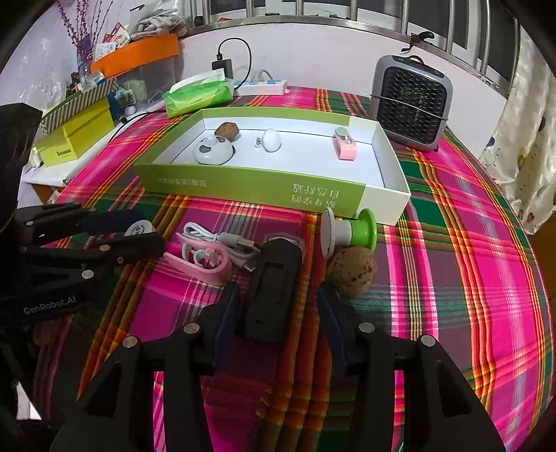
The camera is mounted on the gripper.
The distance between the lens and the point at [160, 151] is 19.6 cm.
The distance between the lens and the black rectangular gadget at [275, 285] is 11.1 cm.
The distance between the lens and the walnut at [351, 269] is 10.8 cm.
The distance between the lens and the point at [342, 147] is 20.4 cm.
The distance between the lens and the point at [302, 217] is 16.6 cm.
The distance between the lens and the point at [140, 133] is 30.6 cm.
